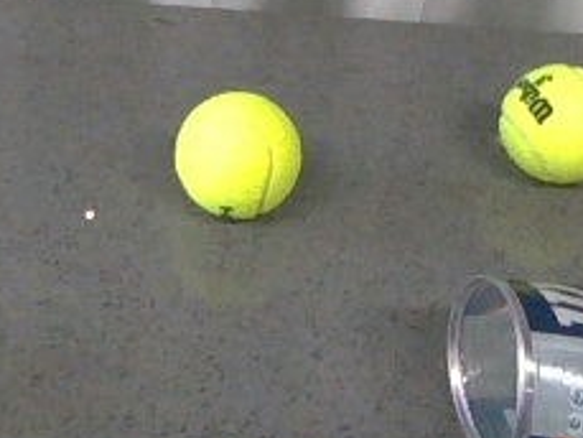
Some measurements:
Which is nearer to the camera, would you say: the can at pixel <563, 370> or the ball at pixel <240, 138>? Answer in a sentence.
The closer one is the can.
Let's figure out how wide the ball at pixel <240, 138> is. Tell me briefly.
The ball at pixel <240, 138>: about 66 mm.
